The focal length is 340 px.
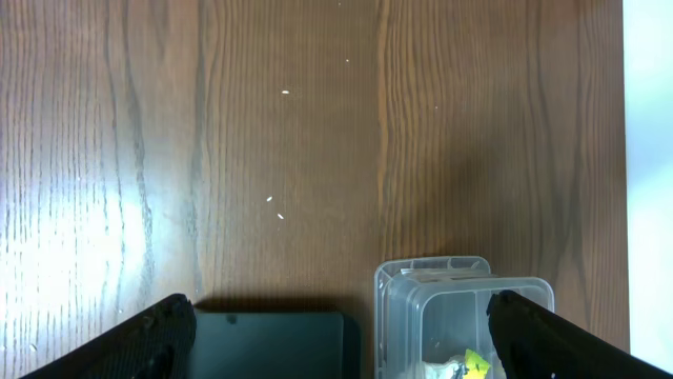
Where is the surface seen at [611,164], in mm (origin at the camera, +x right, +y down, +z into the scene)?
(366, -35, 456)

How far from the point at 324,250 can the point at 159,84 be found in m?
0.239

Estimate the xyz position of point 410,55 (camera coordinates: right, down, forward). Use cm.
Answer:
(8.2, -15.9, 39.9)

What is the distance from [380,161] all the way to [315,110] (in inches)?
3.60

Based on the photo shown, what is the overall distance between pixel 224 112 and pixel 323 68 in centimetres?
11.7

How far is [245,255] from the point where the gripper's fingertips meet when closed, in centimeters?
27.7

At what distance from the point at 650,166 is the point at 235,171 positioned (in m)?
0.513

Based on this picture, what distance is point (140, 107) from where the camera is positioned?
335 millimetres

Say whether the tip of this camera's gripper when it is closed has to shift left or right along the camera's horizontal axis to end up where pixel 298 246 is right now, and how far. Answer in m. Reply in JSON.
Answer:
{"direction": "left", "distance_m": 0.044}

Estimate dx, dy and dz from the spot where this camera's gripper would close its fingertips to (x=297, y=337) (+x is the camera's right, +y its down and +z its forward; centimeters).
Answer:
(-4.4, 11.8, 25.8)

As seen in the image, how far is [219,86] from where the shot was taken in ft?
1.155

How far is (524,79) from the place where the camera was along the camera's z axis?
1.416ft

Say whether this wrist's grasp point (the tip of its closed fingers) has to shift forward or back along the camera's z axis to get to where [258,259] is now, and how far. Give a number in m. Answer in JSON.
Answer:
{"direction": "forward", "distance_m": 0.260}

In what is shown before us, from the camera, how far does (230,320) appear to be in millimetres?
340

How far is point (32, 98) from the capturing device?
316 mm

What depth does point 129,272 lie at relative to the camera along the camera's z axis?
329 mm

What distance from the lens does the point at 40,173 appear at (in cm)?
31.5

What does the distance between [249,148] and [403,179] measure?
0.569 ft

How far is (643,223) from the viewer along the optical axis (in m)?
0.441

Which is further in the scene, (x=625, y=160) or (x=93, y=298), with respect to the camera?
(x=625, y=160)

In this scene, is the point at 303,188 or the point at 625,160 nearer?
the point at 303,188

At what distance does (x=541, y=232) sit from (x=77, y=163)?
0.523 meters

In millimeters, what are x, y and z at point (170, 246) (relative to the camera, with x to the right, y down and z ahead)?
(-168, 56, 338)

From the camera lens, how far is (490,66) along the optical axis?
16.60 inches

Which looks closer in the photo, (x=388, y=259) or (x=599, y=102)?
(x=388, y=259)
